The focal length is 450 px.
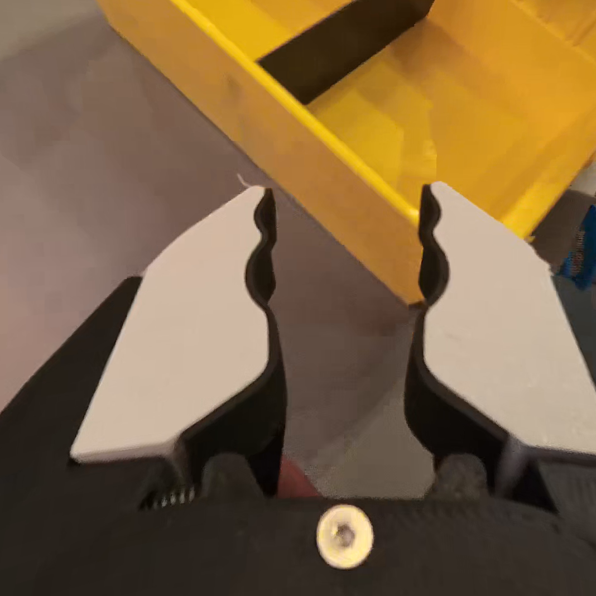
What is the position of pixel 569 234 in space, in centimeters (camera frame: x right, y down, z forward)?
(17.8, -4.2, 27.2)

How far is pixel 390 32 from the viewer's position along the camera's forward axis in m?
0.280

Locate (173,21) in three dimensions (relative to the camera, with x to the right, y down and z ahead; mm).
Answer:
(-53, -121, 186)

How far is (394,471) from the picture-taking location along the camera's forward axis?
235 mm

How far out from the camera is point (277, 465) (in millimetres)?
227

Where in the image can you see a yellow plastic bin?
(218,106)

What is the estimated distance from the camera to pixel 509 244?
3.72 inches

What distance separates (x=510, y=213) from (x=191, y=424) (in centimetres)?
20.3

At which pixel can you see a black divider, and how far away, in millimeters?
[369,31], 250 millimeters

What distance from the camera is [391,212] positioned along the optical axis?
168 mm

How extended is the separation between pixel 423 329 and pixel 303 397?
167mm

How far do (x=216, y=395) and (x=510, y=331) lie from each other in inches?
1.97

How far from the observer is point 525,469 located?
0.204 ft

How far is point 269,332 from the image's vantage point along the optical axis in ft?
0.268

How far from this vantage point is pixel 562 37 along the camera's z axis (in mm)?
247

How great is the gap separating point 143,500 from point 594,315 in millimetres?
77
